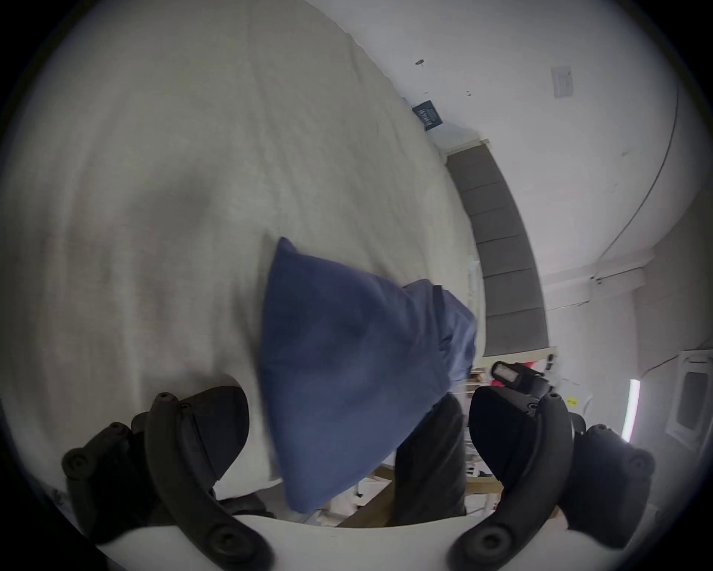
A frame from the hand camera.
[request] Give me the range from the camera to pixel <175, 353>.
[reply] 2.4 in.
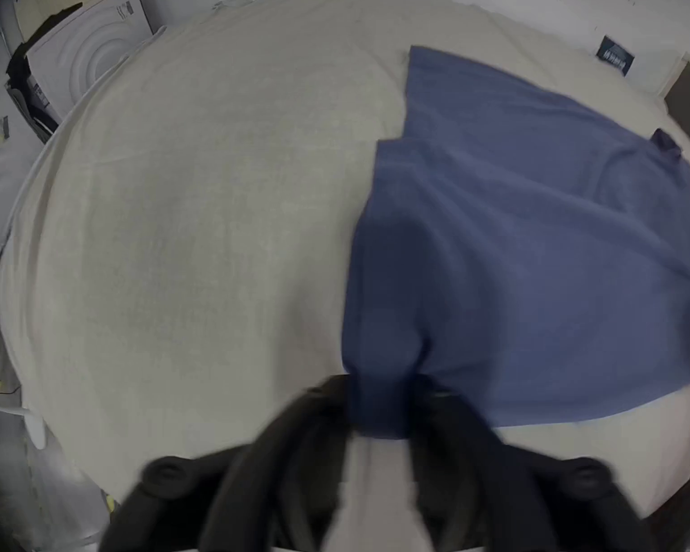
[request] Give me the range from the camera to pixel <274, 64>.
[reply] 8.7 in.
